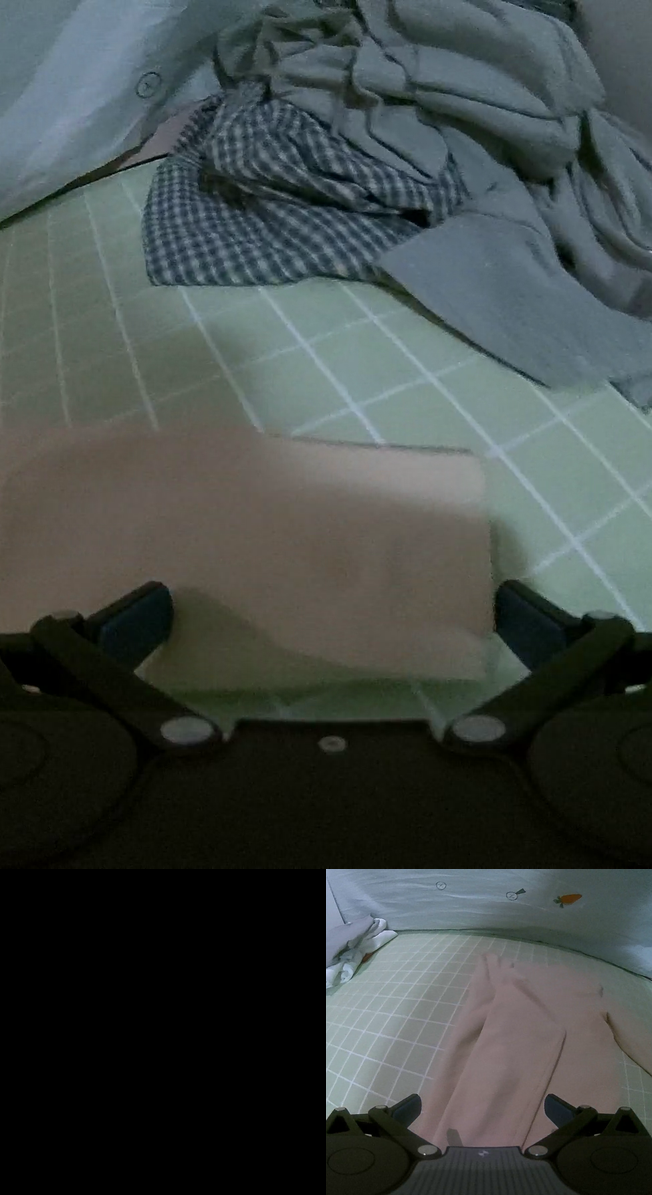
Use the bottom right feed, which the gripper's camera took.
Estimate the camera's range to the pale blue carrot-print sheet at (508, 901). Answer in centimetres. -> 39.9 cm.
Point (531, 944) farther than point (641, 1044) by (centimetres)? -> 20.8 cm.
Which sits further from the lens, point (514, 978) or the green gridded mat at (383, 1019)? -> Point (514, 978).
Of point (563, 1107) and the pale pink long-sleeved garment at (523, 1029), which is a longer way from the camera? -> The pale pink long-sleeved garment at (523, 1029).
Point (429, 909) is how far from the camera (centimetres)? -> 45.7 cm.
